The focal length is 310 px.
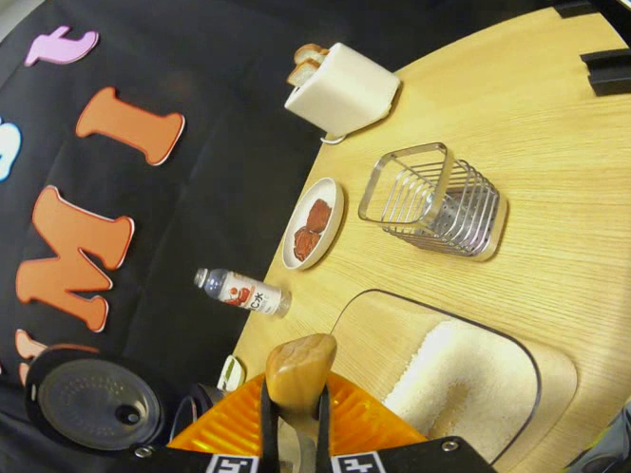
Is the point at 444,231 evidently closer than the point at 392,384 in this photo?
Yes

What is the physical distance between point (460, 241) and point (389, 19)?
2.499ft

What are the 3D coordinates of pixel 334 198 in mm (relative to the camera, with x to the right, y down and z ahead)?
(38, -85, 602)

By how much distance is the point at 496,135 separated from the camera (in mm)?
284

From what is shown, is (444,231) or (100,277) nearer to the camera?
(444,231)

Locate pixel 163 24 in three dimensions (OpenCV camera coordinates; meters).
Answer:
(-0.435, -0.730, 0.609)

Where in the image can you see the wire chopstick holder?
(431, 198)

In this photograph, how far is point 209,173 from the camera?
74.3 centimetres

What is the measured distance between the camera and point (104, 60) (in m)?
0.566

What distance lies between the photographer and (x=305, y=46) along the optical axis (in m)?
0.461

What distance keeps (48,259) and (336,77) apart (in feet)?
2.766

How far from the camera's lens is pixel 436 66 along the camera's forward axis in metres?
0.429

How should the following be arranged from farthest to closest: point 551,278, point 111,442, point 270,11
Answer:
point 270,11 → point 111,442 → point 551,278

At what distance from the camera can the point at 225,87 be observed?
724 mm

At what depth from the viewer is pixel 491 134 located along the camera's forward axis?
29.1 centimetres

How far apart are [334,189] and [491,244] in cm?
39.9

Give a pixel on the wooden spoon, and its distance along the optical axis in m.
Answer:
[300, 375], 0.102 m

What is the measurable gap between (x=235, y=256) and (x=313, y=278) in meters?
0.306

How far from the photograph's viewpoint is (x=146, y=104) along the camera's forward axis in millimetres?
647
